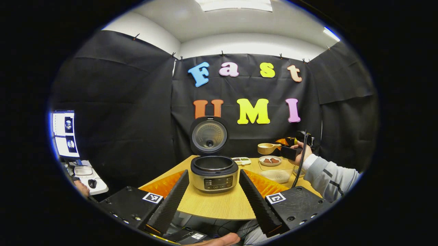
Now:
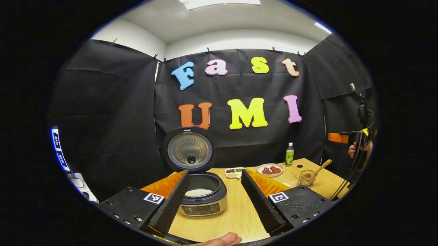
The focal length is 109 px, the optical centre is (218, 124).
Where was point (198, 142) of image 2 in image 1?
[217, 129]
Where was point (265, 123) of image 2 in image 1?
[268, 121]
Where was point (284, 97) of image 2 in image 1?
[286, 100]
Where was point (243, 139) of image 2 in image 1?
[248, 133]
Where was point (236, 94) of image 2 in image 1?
[245, 94]
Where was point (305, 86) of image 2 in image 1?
[306, 91]
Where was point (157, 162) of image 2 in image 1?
[170, 151]
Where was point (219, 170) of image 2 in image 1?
hidden
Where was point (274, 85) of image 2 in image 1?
[278, 89]
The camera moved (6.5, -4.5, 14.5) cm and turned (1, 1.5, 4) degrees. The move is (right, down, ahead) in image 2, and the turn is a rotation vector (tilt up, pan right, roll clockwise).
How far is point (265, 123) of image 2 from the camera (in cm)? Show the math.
In image 1: (268, 121)
Lens distortion: small
With the camera's turn undone = (268, 121) rotated by (-1, -1.5, -4) degrees = (264, 120)
Parallax in y = 120 - 123 = -3 px, too small to triangulate
Depth by eye: about 88.9 cm
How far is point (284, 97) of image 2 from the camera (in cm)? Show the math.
In image 1: (286, 100)
Lens distortion: too large to triangulate
Depth by eye: about 84.3 cm
